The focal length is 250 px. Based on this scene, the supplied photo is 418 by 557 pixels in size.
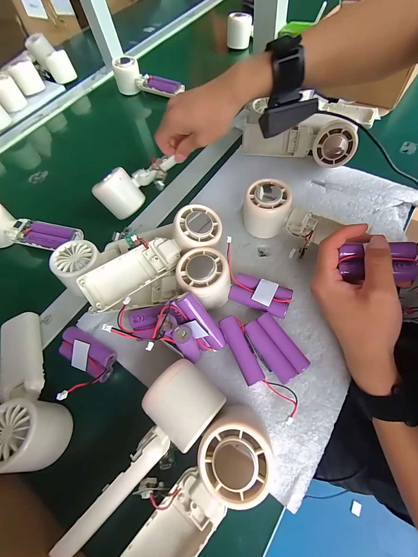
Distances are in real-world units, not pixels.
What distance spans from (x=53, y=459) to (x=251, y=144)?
18.58 inches

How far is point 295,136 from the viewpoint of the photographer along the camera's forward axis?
0.373m

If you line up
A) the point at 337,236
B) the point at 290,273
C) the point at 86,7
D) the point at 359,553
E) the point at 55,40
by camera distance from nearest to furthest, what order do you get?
the point at 337,236, the point at 290,273, the point at 86,7, the point at 359,553, the point at 55,40

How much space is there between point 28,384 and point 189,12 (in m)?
1.083

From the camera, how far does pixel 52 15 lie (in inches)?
32.76

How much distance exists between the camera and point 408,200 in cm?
33.5

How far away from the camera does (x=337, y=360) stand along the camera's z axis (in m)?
0.252

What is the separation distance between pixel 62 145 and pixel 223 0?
28.11 inches

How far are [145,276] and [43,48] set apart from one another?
30.36 inches

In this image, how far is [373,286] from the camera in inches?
8.04

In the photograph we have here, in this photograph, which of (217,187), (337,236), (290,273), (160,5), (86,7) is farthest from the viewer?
(160,5)

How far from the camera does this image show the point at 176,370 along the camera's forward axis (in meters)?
0.214

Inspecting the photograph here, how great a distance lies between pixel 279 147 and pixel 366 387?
1.145 ft

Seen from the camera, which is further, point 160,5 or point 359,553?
point 160,5

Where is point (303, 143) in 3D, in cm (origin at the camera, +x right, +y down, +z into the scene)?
(14.1, -20.3, 37.1)

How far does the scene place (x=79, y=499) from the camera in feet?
0.772

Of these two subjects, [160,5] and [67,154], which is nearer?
[67,154]

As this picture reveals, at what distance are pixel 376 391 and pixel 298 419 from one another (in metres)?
0.072

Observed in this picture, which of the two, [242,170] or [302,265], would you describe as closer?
[302,265]

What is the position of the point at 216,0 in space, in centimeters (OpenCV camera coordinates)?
(2.3, -90.7, 80.7)

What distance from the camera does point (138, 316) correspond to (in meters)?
0.262

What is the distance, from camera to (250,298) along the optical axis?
27.5 centimetres

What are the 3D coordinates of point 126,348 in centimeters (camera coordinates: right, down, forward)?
(-9.4, 8.0, 28.2)
